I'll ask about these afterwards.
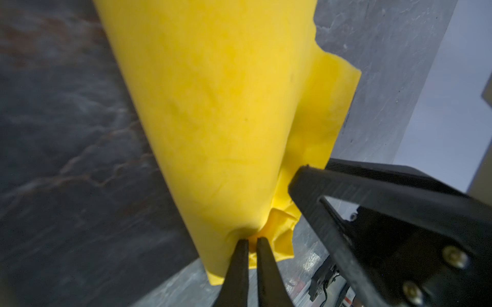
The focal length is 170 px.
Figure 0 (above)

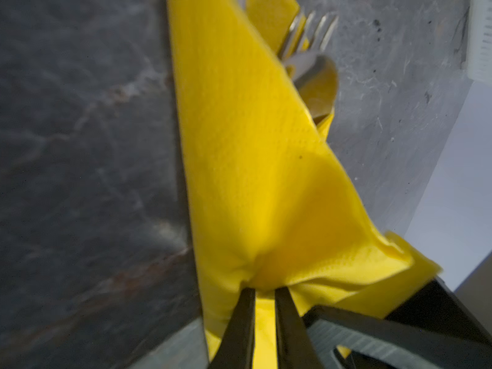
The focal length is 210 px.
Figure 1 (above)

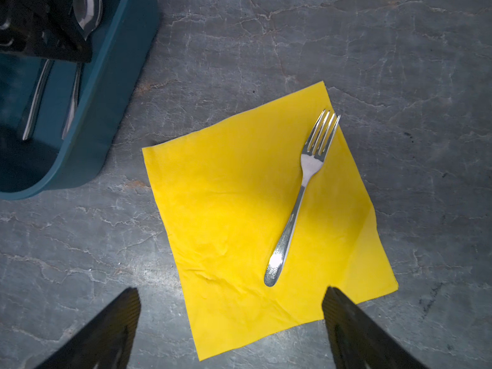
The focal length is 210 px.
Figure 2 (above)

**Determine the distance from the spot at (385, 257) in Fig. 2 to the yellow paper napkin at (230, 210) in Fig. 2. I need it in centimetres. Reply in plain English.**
Looks like 15.1 cm.

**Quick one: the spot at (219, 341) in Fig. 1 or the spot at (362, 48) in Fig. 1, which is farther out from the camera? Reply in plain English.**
The spot at (362, 48) in Fig. 1, I'd say.

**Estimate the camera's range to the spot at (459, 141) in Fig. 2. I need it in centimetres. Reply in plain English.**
21.5 cm.

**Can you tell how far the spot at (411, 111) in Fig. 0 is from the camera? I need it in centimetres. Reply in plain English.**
I'd estimate 36.7 cm.

